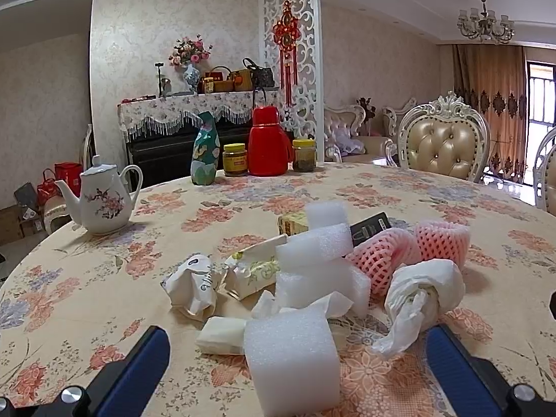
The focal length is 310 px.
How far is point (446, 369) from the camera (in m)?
0.095
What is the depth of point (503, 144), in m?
4.441
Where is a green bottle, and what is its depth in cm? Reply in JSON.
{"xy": [204, 156], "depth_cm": 93.2}
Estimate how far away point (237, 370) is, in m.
0.262
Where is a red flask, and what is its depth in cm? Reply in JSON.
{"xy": [268, 142], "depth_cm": 100.1}
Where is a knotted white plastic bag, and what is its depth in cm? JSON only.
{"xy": [420, 295], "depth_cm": 26.7}
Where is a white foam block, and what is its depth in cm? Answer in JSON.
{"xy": [292, 361], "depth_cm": 19.5}
